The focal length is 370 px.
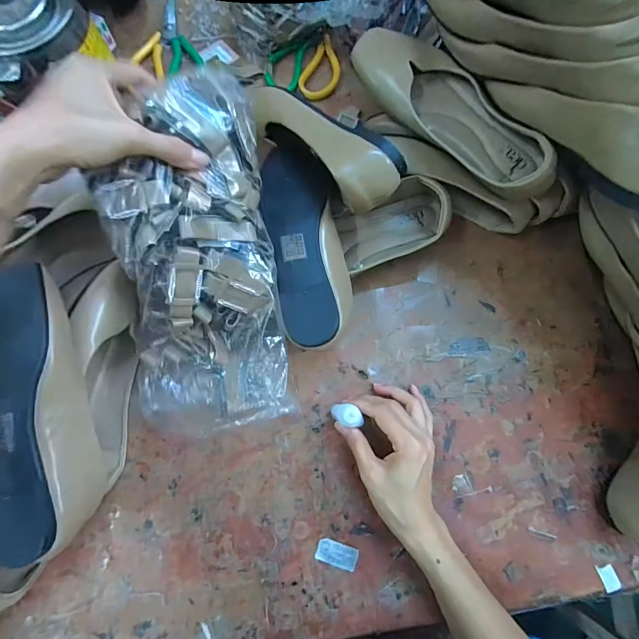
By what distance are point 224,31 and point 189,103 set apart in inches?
13.65

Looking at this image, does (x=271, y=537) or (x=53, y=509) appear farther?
(x=271, y=537)

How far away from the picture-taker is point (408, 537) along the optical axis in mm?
329

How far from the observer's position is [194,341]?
0.37 meters

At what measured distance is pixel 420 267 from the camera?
44.3 cm

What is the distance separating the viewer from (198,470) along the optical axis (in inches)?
15.16

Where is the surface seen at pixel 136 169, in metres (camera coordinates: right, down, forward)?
(-0.140, -0.115, 0.284)

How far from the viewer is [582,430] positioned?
15.70 inches

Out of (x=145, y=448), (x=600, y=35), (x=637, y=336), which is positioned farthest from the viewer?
(x=145, y=448)

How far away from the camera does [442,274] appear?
1.450ft

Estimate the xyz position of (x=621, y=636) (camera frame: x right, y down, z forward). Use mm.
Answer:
(596, 627, 733)

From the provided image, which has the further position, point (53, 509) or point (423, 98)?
point (423, 98)

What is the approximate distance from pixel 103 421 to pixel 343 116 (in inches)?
18.10

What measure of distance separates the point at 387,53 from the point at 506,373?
1.178 ft

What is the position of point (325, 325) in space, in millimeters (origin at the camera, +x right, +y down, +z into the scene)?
(6, 6, 346)

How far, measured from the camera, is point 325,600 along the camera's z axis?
1.163 ft

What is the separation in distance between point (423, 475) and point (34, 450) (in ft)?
1.06

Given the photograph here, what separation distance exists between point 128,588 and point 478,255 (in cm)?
51.4

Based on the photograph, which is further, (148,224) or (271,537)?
(271,537)

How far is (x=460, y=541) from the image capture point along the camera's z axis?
36.8 centimetres

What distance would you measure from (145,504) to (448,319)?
380 millimetres

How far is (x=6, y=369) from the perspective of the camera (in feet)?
0.97

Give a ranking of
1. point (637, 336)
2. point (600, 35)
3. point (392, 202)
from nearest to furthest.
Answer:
point (600, 35), point (637, 336), point (392, 202)
